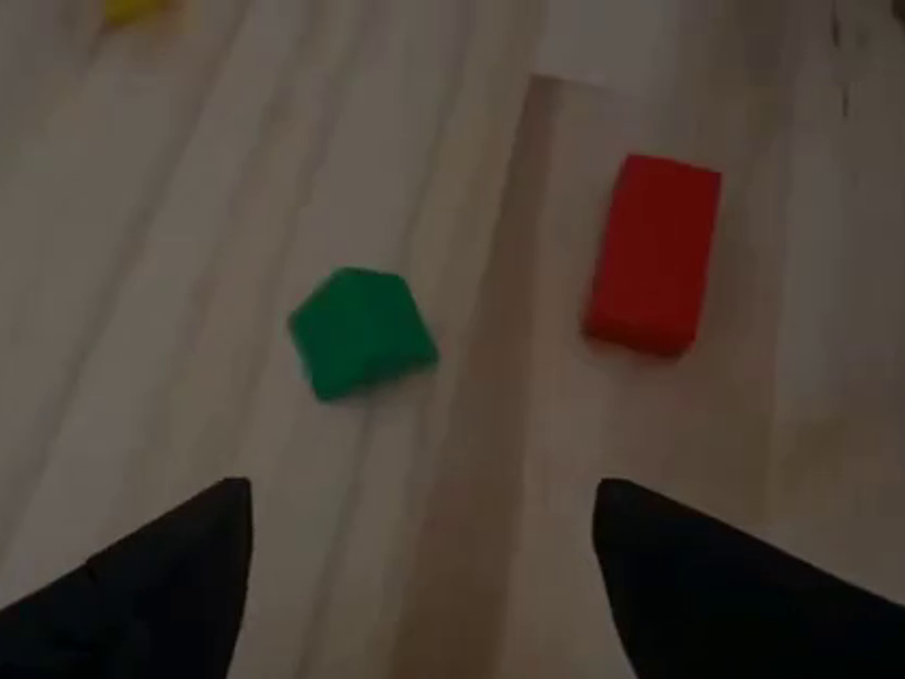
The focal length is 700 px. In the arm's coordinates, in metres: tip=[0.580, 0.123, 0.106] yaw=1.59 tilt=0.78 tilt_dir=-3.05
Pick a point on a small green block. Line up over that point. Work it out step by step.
Small green block: pixel (363, 330)
Spot straight below the gripper: (430, 599)
Gap right in the image ~ -0.017 m
Gap up in the image ~ 0.074 m
Image right, in the arm's axes = (cos(yaw), sin(yaw)) = (cos(1.59), sin(1.59)) = (-0.019, 1.000)
Image up, in the arm's axes = (-sin(yaw), cos(yaw)) = (-1.000, -0.019)
Move = gap right * image right + gap up * image up = -0.017 * (-0.019, 1.000) + 0.074 * (-1.000, -0.019) = (-0.074, -0.018) m
Goal = tip + move = (0.580, 0.123) + (-0.074, -0.018) = (0.506, 0.105) m
Distance to move = sqrt((-0.074)**2 + (-0.018)**2) = 0.076 m
Lined up to begin with (within 0.02 m)? 0.076 >= 0.02, so no
